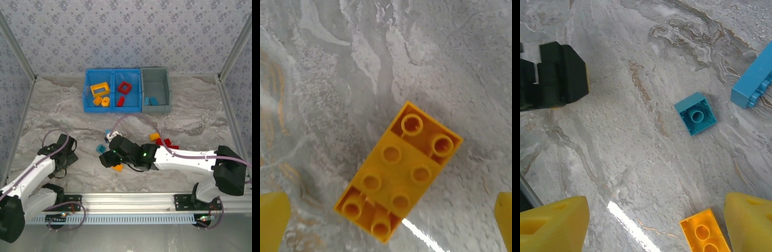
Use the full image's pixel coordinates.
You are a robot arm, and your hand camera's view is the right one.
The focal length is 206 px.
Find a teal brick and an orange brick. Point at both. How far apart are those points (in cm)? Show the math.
Teal brick: pixel (696, 113), depth ≈ 22.1 cm
Orange brick: pixel (703, 236), depth ≈ 18.3 cm
Offset across the image ≈ 11.3 cm
Depth offset = 22.1 − 18.3 = 3.8 cm
Straight-line distance = √(offset across the image² + depth offset²) = √(11.3² + 3.8²) = 11.9 cm
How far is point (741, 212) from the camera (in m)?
0.076
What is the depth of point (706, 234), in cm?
18.3
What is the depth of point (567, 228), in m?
0.073
